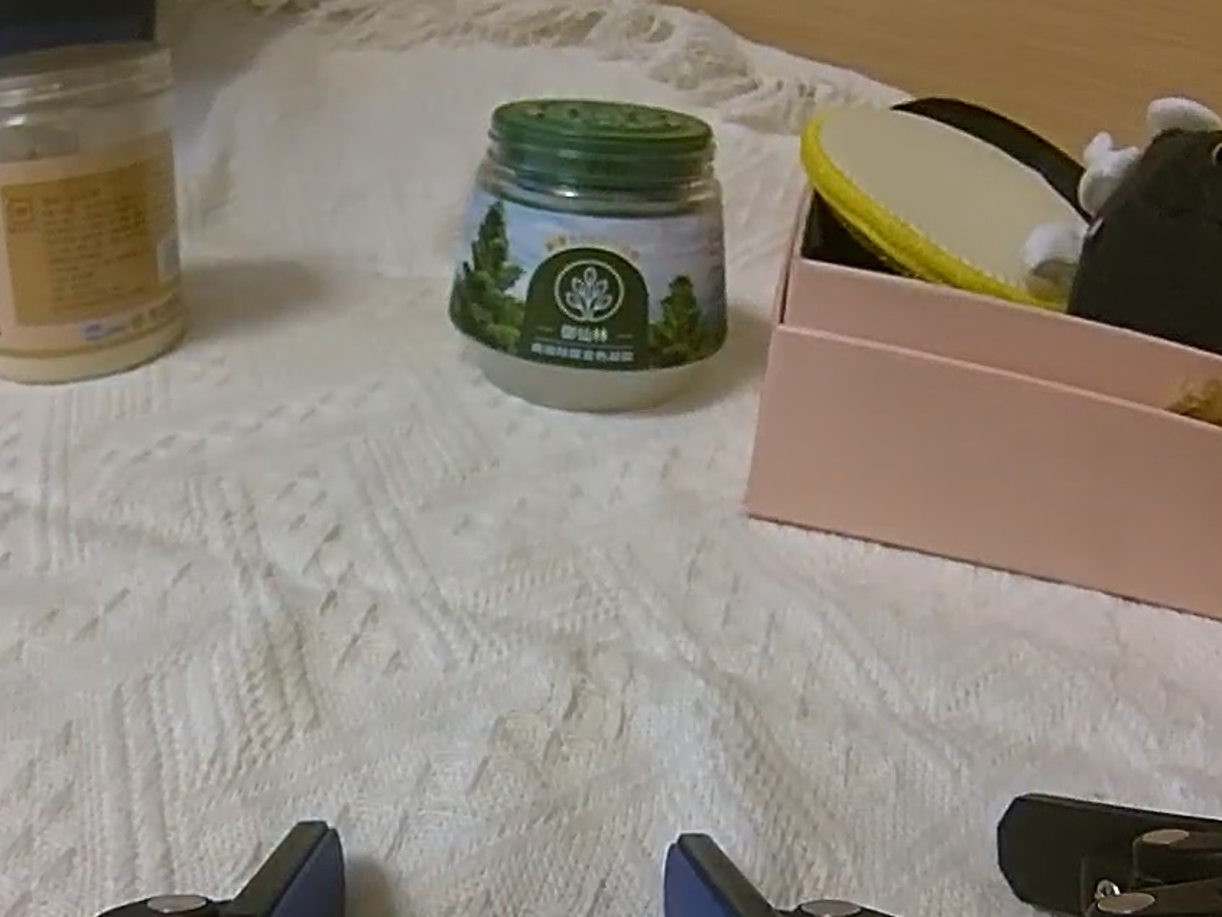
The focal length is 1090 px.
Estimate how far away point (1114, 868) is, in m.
0.139
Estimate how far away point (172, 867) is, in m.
0.167
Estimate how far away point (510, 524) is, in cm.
25.8
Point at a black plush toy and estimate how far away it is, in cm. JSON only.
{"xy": [1215, 231], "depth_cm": 20.8}
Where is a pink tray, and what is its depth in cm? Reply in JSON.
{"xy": [942, 420], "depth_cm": 23.6}
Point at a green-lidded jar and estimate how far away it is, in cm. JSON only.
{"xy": [588, 298], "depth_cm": 28.6}
